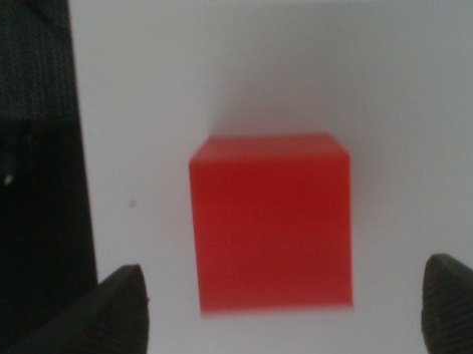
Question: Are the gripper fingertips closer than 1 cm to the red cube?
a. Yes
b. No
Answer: b

